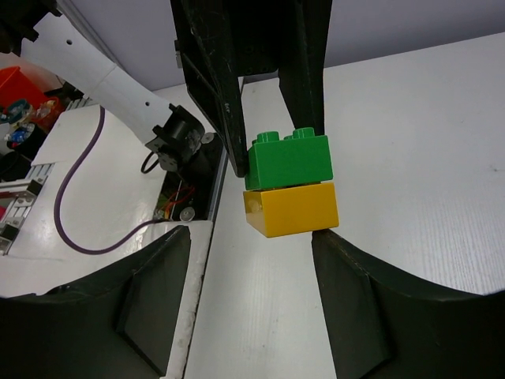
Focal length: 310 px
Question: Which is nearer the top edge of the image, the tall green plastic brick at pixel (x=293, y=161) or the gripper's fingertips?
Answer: the tall green plastic brick at pixel (x=293, y=161)

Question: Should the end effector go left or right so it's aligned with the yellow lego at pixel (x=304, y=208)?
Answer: right

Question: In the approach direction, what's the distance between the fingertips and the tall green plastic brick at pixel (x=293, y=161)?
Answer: 0.01 metres

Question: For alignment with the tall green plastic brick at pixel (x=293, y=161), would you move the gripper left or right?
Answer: right

